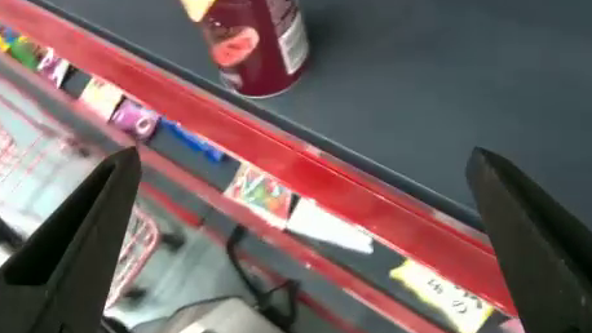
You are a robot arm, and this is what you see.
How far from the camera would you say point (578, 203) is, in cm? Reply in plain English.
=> Seen from the camera, point (578, 203) lies at a depth of 22.4 centimeters.
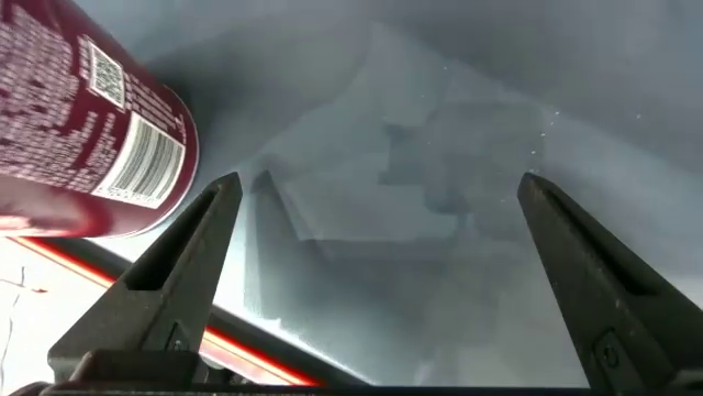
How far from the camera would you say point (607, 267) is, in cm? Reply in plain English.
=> Seen from the camera, point (607, 267) lies at a depth of 8.6 centimeters.
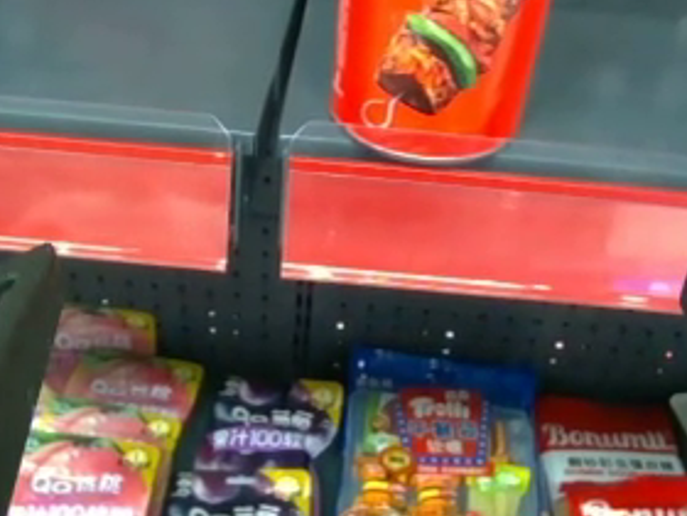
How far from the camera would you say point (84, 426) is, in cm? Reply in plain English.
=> Seen from the camera, point (84, 426) lies at a depth of 60.6 centimeters.
